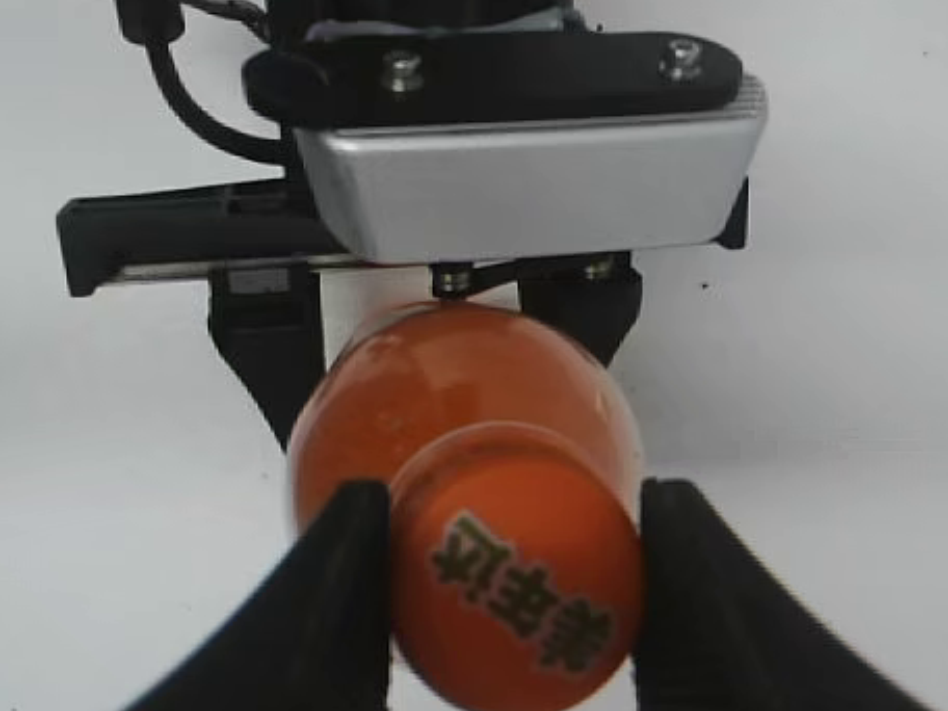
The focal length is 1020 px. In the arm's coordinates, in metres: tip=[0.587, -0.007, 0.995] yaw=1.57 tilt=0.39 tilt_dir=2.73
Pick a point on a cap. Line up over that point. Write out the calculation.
Cap: pixel (514, 599)
Where the gripper would land: (518, 562)
Gap right in the picture ≈ -0.003 m
Gap up in the picture ≈ 0.000 m
Picture right, in the arm's axes = (cos(yaw), sin(yaw)) = (cos(1.57), sin(1.57)) = (0.001, 1.000)
Picture up, in the arm's axes = (-sin(yaw), cos(yaw)) = (-1.000, 0.001)
Move = gap right × picture right + gap up × picture up = -0.003 × (0.001, 1.000) + 0.000 × (-1.000, 0.001) = (0.000, -0.003) m
Goal = tip + move = (0.587, -0.007) + (0.000, -0.003) = (0.587, -0.010) m
Distance to move = √(0.000² + (-0.003)²) = 0.003 m
Lined up already (within 0.02 m)? 0.003 < 0.02, so yes
